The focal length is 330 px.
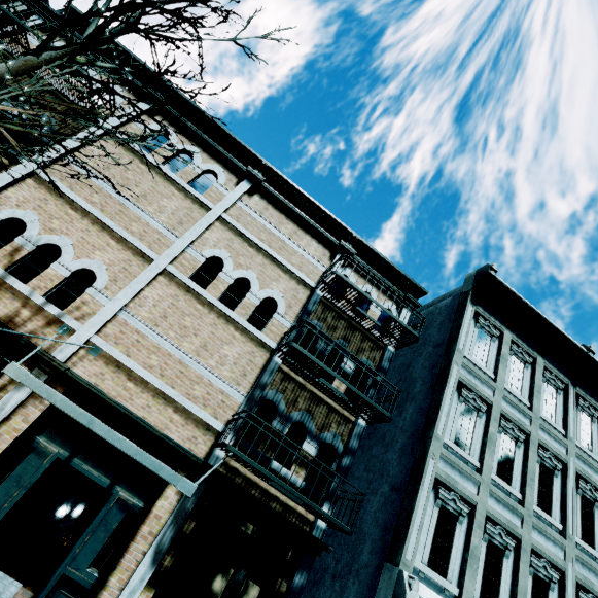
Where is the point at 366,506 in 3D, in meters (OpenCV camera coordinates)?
(1.92, 5.90, 9.39)

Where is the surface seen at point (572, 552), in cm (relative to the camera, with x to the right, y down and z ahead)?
(761, 704, 929)

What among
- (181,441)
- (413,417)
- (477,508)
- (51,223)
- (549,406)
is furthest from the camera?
(549,406)

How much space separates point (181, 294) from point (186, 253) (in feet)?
4.19

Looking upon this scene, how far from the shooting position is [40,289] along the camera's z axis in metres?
7.39

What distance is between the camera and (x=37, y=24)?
32.8ft

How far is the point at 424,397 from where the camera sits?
10416 millimetres

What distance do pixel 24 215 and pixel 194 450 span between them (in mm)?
6892

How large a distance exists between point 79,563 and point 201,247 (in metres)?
7.36

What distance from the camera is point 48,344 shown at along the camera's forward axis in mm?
7047

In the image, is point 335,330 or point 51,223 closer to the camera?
point 51,223

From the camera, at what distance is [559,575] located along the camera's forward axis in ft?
29.5

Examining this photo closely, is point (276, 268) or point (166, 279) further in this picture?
point (276, 268)

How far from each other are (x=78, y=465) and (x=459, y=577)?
8.90 meters

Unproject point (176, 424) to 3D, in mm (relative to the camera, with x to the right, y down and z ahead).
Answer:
(-2793, 2858, 7460)

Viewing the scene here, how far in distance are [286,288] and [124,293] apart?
4449mm

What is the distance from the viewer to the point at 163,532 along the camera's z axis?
649cm

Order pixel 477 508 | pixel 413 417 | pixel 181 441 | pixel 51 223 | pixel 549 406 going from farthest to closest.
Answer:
pixel 549 406 > pixel 413 417 > pixel 477 508 > pixel 51 223 > pixel 181 441

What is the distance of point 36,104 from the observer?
207 inches

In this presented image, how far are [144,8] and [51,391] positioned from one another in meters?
6.08

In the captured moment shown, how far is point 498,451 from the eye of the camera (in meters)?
9.83

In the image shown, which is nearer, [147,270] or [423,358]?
[147,270]

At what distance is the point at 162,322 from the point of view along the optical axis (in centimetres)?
820
